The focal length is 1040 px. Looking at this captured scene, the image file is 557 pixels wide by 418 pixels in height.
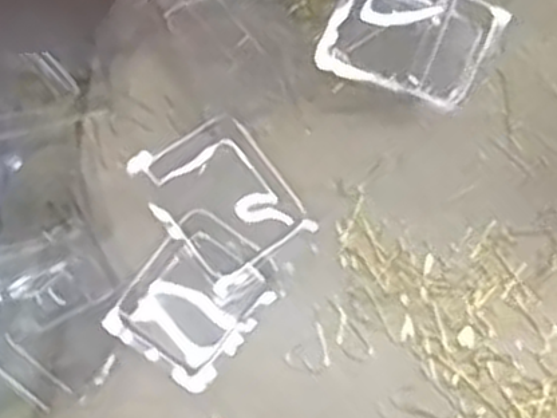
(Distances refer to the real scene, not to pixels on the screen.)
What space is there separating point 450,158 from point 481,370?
12.6cm

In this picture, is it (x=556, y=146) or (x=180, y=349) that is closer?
(x=180, y=349)

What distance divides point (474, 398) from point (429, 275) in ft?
0.237

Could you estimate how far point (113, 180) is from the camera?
585 millimetres

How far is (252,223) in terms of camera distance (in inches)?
22.97

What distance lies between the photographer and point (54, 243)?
22.83 inches

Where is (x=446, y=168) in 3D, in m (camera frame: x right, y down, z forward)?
(0.099, -0.024, 0.620)

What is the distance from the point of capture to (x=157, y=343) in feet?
1.843

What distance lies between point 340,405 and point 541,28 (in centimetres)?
26.3

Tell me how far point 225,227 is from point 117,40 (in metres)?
0.134

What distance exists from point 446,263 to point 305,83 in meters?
0.134

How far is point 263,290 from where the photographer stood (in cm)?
58.0

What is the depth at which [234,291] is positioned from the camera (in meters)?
0.578

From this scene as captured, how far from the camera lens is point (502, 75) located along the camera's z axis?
24.92 inches

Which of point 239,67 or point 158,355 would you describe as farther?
point 239,67

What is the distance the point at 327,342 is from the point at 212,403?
0.072 meters

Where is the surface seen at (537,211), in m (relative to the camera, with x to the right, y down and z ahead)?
(0.149, 0.001, 0.612)

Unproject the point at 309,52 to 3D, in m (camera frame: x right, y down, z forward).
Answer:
(0.019, -0.093, 0.621)

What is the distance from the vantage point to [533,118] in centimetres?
62.8

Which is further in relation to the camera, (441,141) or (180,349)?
(441,141)

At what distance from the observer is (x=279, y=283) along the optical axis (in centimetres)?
58.2
